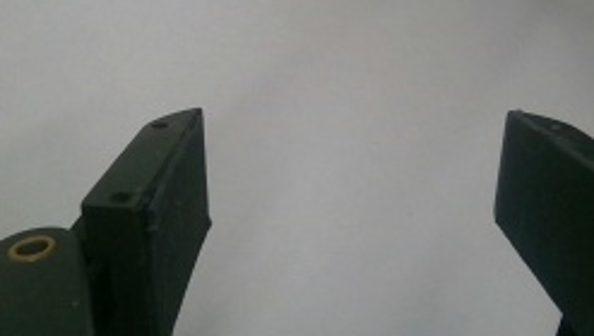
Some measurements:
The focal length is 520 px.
From the viewpoint of this photo, the spot at (530, 94) is 24.5 centimetres away.
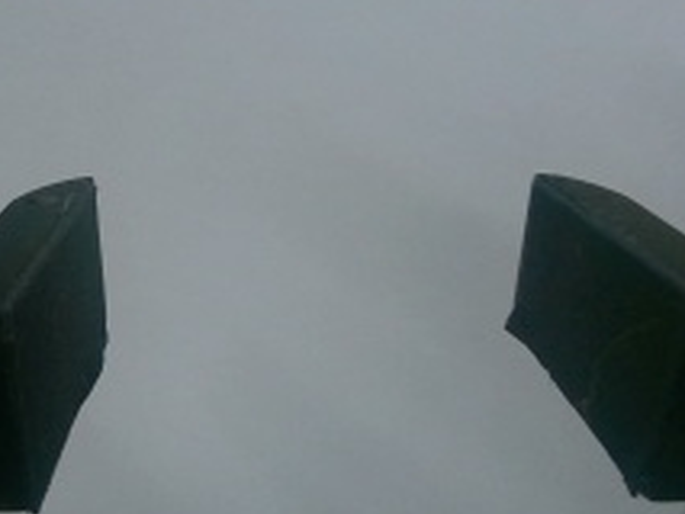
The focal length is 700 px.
From the viewpoint of this photo, the spot at (342, 178) is 25.1 centimetres away.
